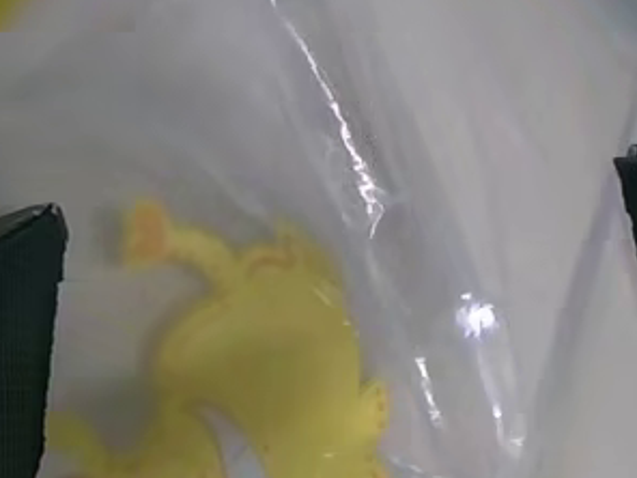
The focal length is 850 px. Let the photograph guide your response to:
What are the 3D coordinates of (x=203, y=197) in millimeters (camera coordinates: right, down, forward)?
(-21, -8, 151)

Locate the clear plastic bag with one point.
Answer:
(317,115)

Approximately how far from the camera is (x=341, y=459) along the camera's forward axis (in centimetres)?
15.7

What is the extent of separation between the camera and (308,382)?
0.156m

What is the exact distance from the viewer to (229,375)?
0.143 meters

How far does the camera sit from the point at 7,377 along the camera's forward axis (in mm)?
86

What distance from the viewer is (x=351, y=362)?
16.6 cm

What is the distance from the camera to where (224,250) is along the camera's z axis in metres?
0.151

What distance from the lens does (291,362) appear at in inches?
6.08

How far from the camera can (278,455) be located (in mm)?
146
